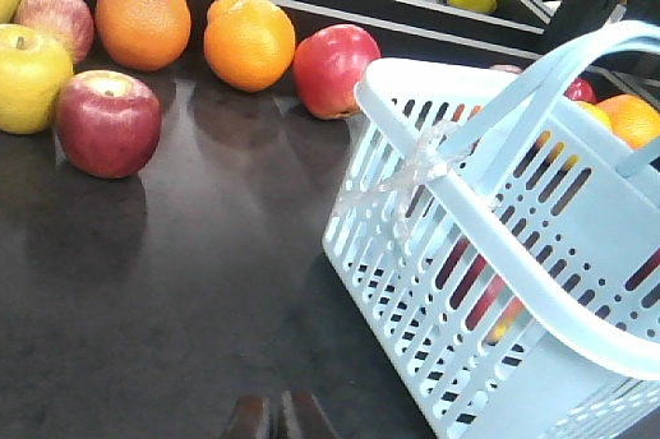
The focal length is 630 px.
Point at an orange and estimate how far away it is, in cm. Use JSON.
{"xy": [142, 32], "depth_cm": 60.8}
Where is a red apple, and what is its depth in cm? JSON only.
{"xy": [107, 111], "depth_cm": 46.5}
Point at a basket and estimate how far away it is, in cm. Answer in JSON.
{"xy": [518, 271], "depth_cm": 30.6}
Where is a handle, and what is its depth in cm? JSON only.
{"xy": [544, 82], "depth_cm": 30.3}
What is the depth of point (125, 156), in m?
0.485
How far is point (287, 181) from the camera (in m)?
0.590
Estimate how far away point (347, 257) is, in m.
0.470
